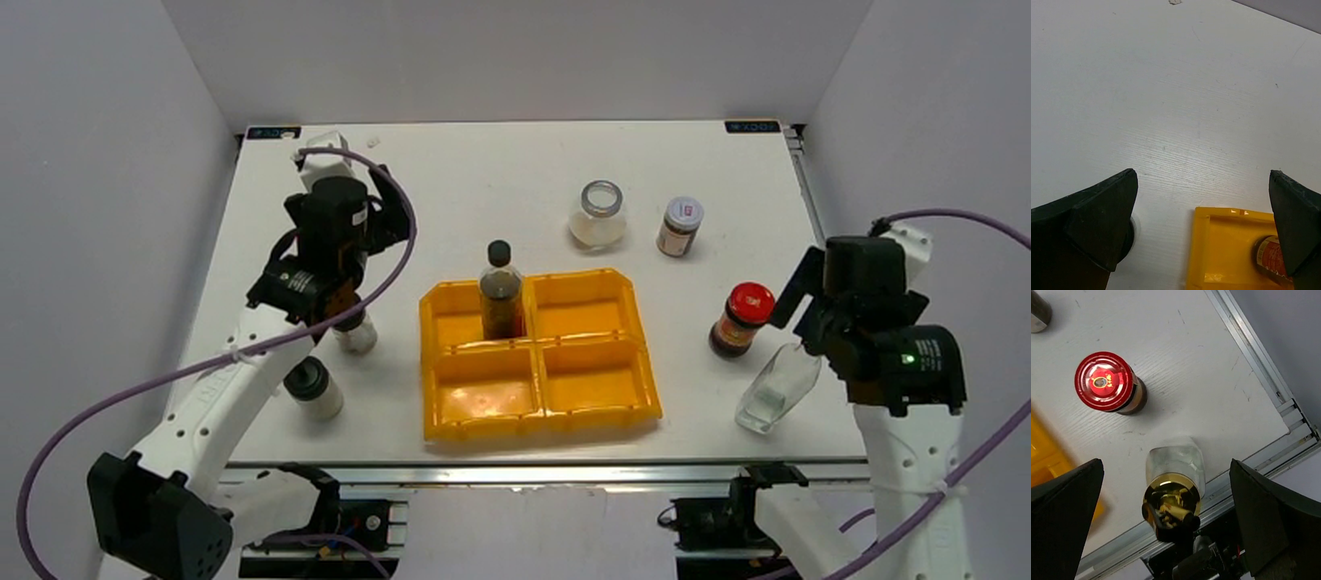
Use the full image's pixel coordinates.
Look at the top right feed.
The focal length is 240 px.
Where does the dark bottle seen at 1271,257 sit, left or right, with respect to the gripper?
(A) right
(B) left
A
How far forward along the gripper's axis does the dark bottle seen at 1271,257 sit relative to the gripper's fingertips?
0.005 m
